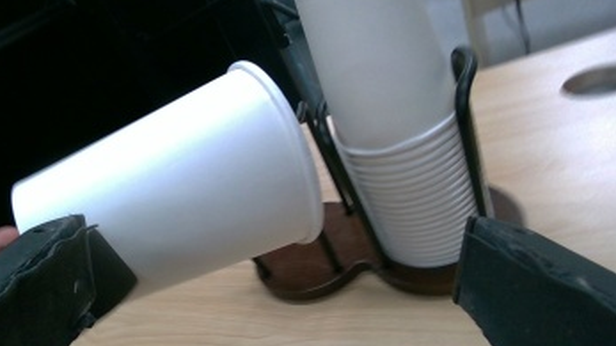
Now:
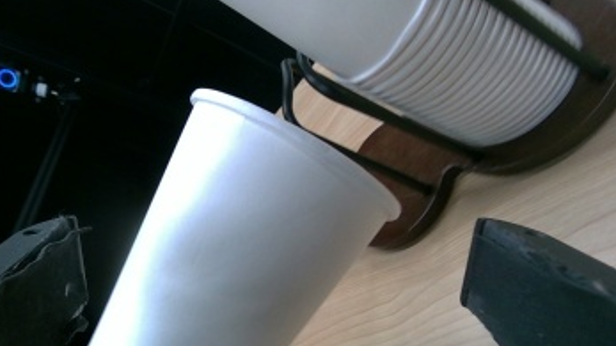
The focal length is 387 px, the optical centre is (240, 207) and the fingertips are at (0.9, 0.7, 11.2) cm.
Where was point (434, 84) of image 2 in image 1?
[398, 192]
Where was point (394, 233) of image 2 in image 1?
[292, 286]
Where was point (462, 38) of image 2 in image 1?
[436, 173]
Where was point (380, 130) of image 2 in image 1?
[332, 204]
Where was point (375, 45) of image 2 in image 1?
[383, 136]
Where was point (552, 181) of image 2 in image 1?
[425, 311]
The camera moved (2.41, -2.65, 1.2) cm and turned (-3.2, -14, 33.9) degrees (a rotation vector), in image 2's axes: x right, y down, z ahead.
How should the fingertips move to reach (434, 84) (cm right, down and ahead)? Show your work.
In image 1: (398, 192)
Lens distortion: small
Corrected for the turn = (398, 192) rotated by (3.2, 14, -33.9) degrees = (470, 40)
Shift in y = 40 - 84 = -44 px
Pixels from centre = 40 - 207 = -167 px
Depth = (focal length · move down - pixels from centre · move ahead) / shift = (387 · (-2.65) - (-167) · 1.2) / (-44) = (-1025.55 - (-200.4)) / (-44) = -825.15 / (-44) = 18.8 cm
Right of the camera = (x - centre x) · depth / focal length = (434 - 240) · 18.8 / 387 = 9.4 cm
Down from the camera = (y - centre y) · depth / focal length = (84 - 207) · 18.8 / 387 = -6.0 cm
From the fingertips = (right, down, depth) - fingertips = (9.4, -6.0, 18.8) - (0.9, 0.7, 11.2) = (8.5, -6.7, 7.6) cm
Between the fingers? no
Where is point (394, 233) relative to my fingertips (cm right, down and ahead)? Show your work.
In image 1: (292, 286)
Lens distortion: small
Corrected for the turn = (292, 286) rotated by (3.2, 14, -33.9) degrees = (420, 196)
Shift in y = 196 - 233 = -37 px
Pixels from centre = 196 - 207 = -11 px
Depth = (focal length · move down - pixels from centre · move ahead) / shift = (387 · (-2.65) - (-11) · 1.2) / (-37) = (-1025.55 - (-13.2)) / (-37) = -1012.35 / (-37) = 27.4 cm
Right of the camera = (x - centre x) · depth / focal length = (394 - 240) · 27.4 / 387 = 10.9 cm
Down from the camera = (y - centre y) · depth / focal length = (233 - 207) · 27.4 / 387 = 1.8 cm
From the fingertips = (right, down, depth) - fingertips = (10.9, 1.8, 27.4) - (0.9, 0.7, 11.2) = (10.0, 1.1, 16.2) cm
Between the fingers? no
